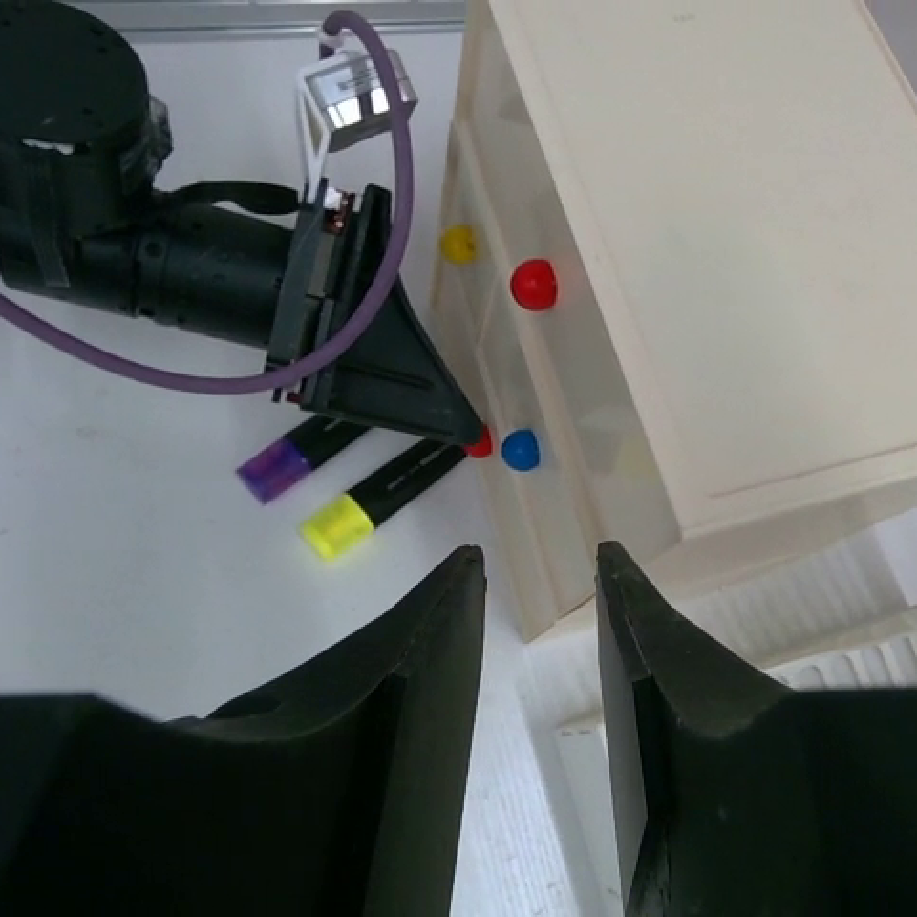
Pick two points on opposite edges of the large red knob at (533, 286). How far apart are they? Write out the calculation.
True size ≈ 1.8 cm
Endpoints: (533, 260), (533, 310)
Size in the image = 310 - 260 = 50 px
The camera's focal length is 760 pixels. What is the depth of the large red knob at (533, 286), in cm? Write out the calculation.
Depth = focal length × true size / size in the image = 760 × 1.8 / 50 = 27.4 cm
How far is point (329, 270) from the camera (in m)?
0.311
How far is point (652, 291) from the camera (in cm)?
24.1
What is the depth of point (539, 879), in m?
0.390
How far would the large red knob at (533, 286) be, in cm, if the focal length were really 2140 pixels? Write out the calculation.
Depth = focal length × true size / size in the image = 2140 × 1.8 / 50 = 77.0 cm
